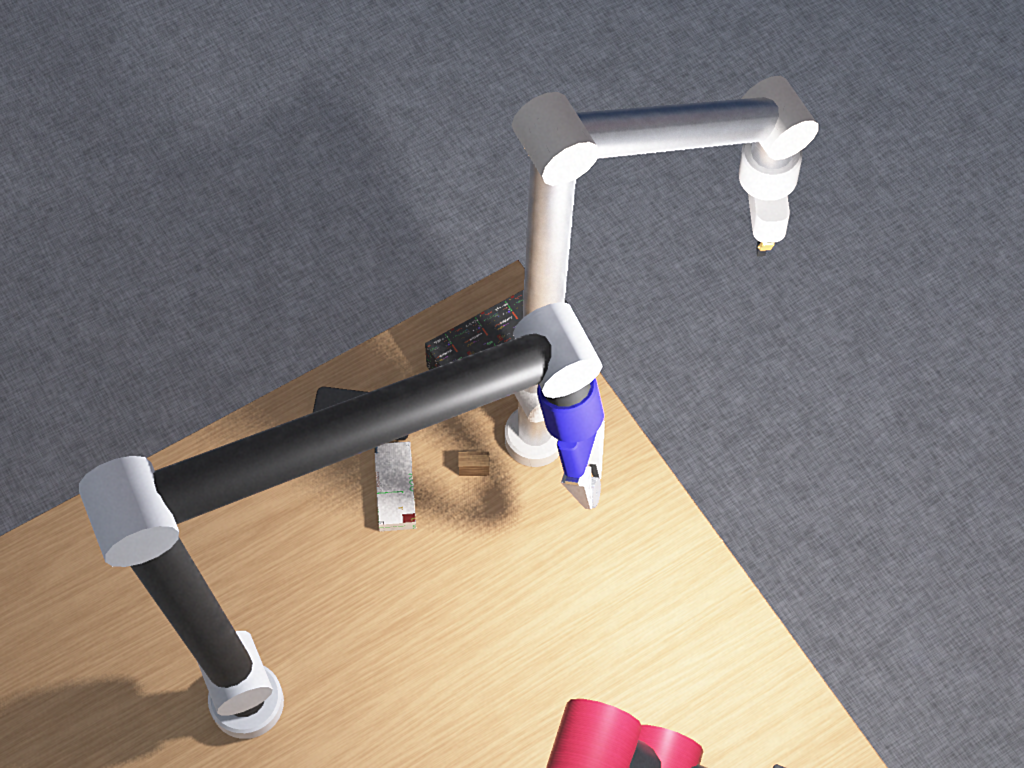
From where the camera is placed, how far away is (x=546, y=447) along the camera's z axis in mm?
2377

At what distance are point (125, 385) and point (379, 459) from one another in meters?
1.260

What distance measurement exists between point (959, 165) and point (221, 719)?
2.258 meters

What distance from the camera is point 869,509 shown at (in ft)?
11.060

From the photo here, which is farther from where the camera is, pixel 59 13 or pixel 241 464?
pixel 59 13

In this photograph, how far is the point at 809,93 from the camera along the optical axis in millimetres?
3827

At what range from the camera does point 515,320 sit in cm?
242.5

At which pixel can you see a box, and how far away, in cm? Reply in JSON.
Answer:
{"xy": [395, 486], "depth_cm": 235.7}

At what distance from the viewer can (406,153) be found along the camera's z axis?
12.271 feet

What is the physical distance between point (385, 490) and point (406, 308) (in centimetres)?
124.9

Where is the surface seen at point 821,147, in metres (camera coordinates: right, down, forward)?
(0.687, -0.525, 3.761)

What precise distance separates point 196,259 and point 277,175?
267 mm

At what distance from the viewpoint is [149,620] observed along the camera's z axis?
2.293m

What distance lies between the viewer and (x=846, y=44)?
3890 mm

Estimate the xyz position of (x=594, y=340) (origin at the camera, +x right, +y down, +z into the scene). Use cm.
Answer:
(17.2, -9.1, 353.5)

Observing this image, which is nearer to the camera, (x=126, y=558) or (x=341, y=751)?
(x=126, y=558)

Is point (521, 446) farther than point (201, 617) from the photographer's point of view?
Yes

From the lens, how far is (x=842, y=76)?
3849mm
